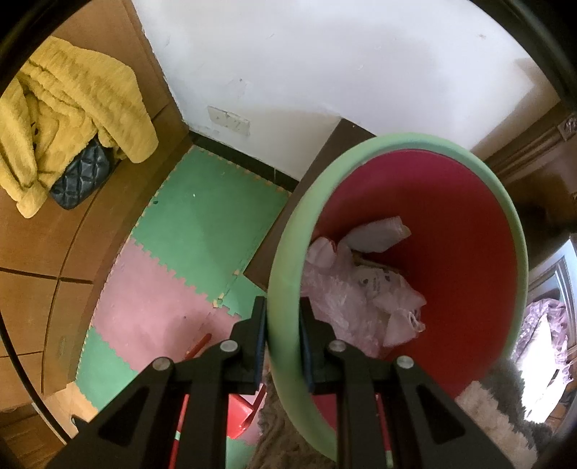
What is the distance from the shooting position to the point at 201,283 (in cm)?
86.7

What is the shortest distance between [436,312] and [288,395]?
0.812 ft

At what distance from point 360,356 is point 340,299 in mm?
179

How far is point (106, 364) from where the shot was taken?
761 mm

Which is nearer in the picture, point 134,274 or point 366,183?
point 366,183

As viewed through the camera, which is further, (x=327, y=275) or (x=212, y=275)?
(x=212, y=275)

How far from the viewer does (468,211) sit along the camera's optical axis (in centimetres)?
16.2

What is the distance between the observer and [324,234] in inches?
10.76

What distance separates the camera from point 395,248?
0.906ft

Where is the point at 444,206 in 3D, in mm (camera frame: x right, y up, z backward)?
(172, 41, -182)

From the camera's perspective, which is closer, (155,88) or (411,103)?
(411,103)

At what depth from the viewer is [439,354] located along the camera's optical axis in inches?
7.47

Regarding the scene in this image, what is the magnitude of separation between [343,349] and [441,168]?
0.176 meters

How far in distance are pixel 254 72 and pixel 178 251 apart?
75.3 cm

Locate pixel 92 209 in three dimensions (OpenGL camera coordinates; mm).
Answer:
(-672, 131, -573)

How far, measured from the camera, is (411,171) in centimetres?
16.8

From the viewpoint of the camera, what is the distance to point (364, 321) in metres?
0.240

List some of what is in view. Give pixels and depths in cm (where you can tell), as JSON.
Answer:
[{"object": "yellow jacket", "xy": [68, 115]}, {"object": "red dustpan", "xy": [245, 411], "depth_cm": 53.0}]
